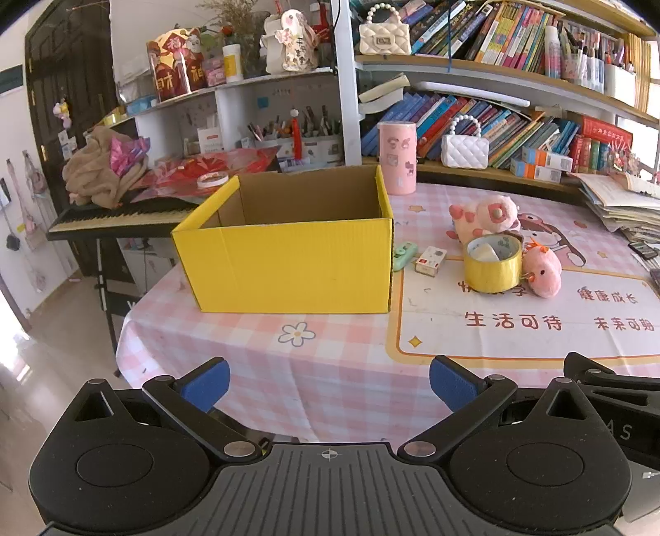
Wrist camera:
Does this frame include the keyboard? Reply YES or NO. YES.
The spot at (280,372) or the spot at (550,202), which one's closer? The spot at (280,372).
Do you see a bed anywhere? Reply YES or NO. NO.
Where in the image can you see the open yellow cardboard box? Write "can't see it" for anything that's not in the picture. (288,264)
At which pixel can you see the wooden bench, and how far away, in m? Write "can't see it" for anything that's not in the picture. can't see it
quick q: the pink checked tablecloth @ (330,371) under 0.24 m from the cam? Reply YES or NO. Write "can't see it" for anything that's not in the picture. NO.
